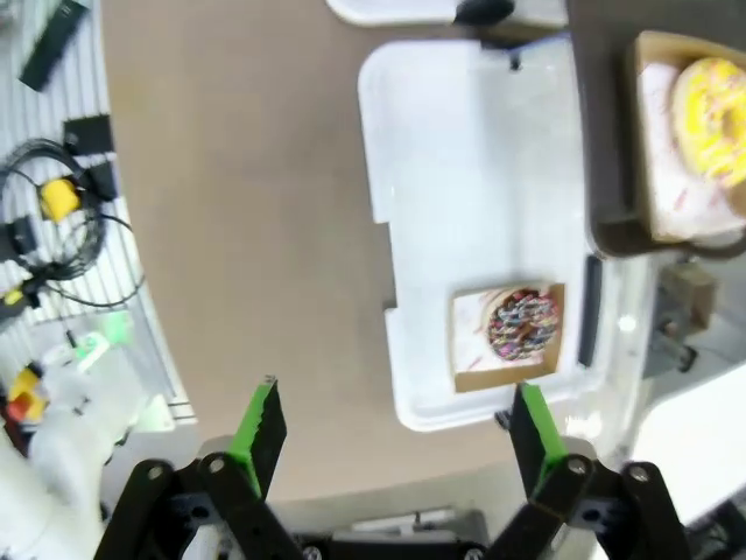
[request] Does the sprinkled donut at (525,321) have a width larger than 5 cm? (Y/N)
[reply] Y
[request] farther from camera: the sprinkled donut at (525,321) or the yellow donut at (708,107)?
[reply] the sprinkled donut
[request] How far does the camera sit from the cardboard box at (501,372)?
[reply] 514 mm
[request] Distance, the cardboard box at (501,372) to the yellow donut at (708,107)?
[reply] 396 mm
